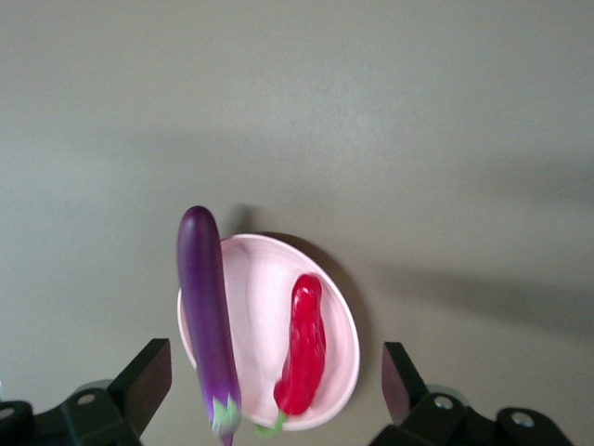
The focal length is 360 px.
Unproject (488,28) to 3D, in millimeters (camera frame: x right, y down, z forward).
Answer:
(129, -135, 243)

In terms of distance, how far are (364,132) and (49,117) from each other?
394mm

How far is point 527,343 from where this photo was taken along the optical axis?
27.4 cm

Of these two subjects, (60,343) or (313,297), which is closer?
(313,297)

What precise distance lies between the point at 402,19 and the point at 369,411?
339 mm

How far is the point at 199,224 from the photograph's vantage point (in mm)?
298

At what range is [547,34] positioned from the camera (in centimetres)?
23.1

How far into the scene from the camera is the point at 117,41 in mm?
373

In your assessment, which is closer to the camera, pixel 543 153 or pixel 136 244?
pixel 543 153

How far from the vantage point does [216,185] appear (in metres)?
0.36

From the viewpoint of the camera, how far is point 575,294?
25.4 centimetres

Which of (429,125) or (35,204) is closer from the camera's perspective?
(429,125)

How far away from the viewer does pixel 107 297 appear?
467mm

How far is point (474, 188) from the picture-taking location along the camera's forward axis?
26.7 cm

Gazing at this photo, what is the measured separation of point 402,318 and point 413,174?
0.12 meters

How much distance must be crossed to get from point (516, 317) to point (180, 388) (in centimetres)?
38.3

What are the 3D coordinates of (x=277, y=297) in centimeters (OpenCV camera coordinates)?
(-2.2, 6.9, 35.2)

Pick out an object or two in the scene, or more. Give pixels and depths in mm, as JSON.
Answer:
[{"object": "purple eggplant", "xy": [206, 316], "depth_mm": 318}, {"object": "red chili", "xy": [305, 345], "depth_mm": 313}, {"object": "pale pink plate", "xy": [255, 307], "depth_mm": 364}]
